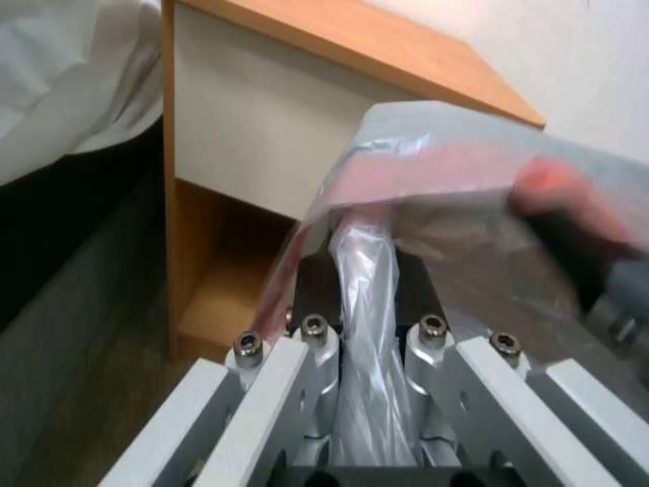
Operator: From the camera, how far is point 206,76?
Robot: 33.3 centimeters
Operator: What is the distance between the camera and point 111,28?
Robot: 32.8 centimeters
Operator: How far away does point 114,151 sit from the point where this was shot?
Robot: 40.6 centimeters
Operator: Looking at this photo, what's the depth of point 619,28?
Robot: 56.0 centimeters
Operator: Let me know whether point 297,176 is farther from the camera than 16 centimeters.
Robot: yes
